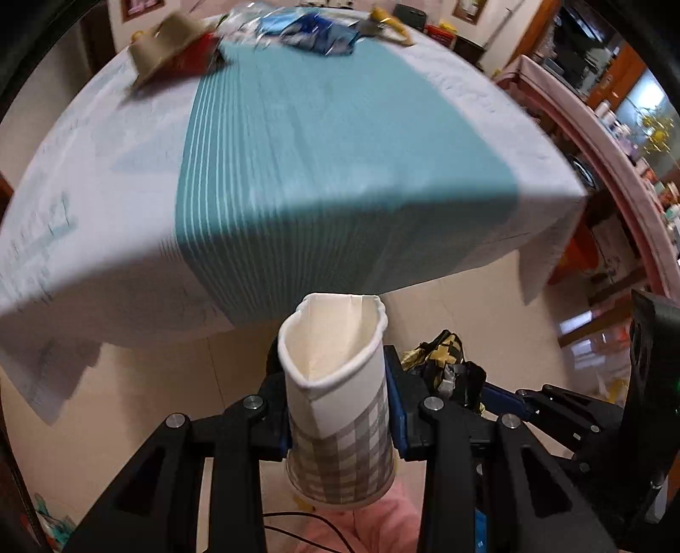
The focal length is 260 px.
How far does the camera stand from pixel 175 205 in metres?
0.113

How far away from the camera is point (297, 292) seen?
191 millimetres

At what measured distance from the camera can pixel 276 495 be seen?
55.5cm

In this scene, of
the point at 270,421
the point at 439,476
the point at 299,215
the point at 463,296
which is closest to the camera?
the point at 439,476

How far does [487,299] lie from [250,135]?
0.962 meters

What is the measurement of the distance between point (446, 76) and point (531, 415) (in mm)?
375

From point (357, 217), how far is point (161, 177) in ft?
0.387

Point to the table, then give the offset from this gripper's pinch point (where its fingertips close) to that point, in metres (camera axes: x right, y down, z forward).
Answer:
(340, 141), offset (0.001, -0.126, 0.014)

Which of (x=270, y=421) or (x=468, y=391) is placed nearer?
(x=270, y=421)

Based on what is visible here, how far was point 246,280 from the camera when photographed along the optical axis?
0.153 metres

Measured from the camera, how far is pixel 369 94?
17.5cm

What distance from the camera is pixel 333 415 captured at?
0.220 feet

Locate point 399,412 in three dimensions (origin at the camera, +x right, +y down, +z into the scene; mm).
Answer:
(19, 39, 75)

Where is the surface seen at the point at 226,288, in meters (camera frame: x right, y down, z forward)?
(-0.070, 0.000, 0.153)

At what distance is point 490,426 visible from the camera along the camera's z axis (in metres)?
0.065

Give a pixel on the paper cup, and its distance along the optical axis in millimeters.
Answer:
(340, 408), 67 millimeters

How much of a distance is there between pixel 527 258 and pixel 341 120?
34.6cm

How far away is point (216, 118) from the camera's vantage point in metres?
0.141

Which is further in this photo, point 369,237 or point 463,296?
point 463,296
